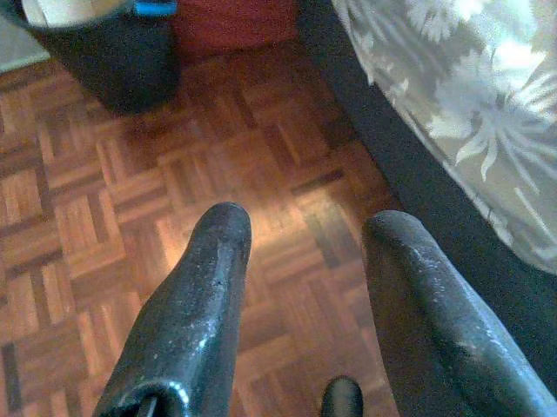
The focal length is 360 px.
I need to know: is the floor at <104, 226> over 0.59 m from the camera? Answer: Yes
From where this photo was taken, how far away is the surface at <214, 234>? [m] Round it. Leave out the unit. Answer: 0.08
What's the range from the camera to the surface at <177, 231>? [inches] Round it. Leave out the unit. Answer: 30
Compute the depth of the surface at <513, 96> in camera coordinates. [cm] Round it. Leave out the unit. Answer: 38
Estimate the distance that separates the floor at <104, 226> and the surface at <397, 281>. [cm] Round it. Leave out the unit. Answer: 80
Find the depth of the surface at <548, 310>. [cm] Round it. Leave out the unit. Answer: 43
